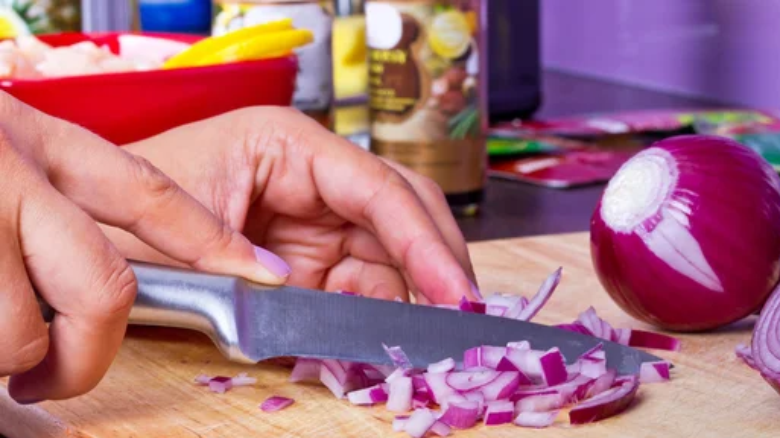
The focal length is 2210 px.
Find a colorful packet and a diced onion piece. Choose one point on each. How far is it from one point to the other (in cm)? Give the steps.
Colorful packet: at (563, 168), depth ≈ 114.5 cm
Diced onion piece: at (604, 403), depth ≈ 72.3 cm
Gap across the image ≈ 10.3 cm
Depth gap = 114.5 − 72.3 = 42.2 cm
Total distance = √(gap across the image² + depth gap²) = √(10.3² + 42.2²) = 43.4 cm
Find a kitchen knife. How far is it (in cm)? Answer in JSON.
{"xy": [333, 321], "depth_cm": 75.4}
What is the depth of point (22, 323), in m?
0.685
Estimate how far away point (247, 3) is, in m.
1.021
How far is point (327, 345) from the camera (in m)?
0.750
